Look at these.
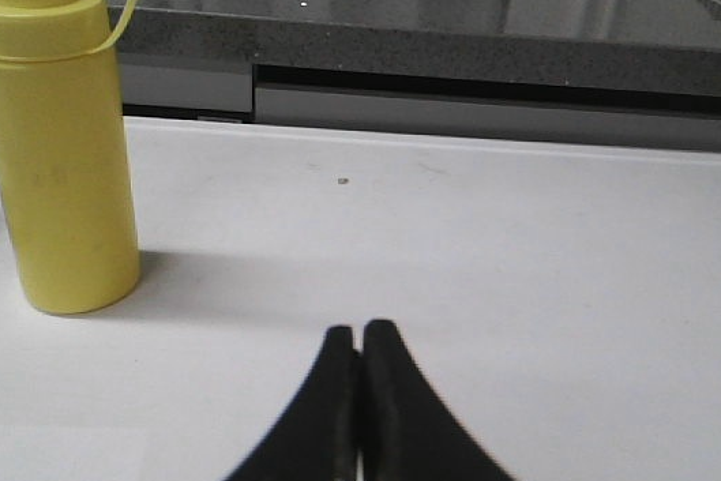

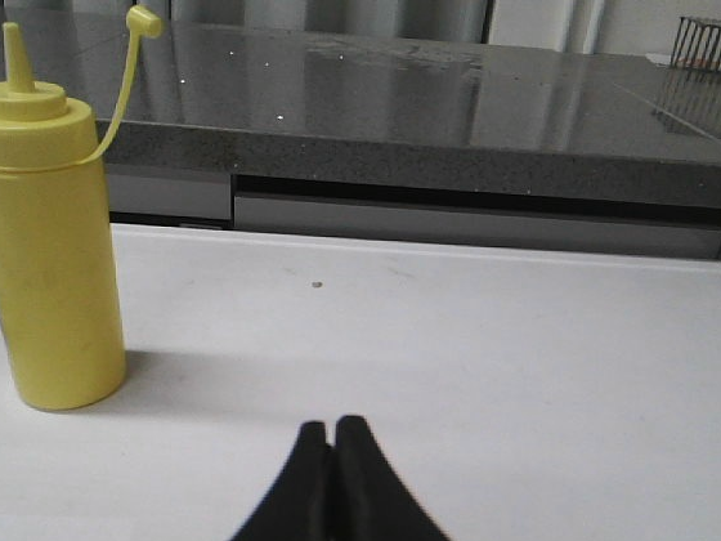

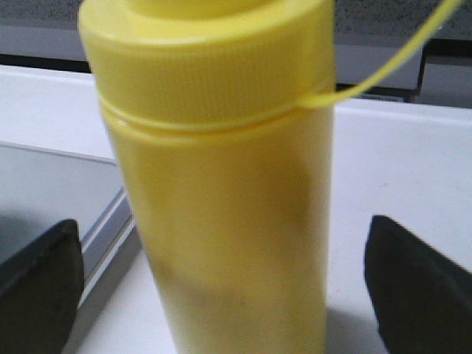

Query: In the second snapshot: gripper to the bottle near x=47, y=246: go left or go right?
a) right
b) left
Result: b)
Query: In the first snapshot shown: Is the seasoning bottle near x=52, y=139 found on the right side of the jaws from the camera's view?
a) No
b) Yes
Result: a)
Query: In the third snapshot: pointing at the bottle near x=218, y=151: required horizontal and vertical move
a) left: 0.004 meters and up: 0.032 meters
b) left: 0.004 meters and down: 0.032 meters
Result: a)
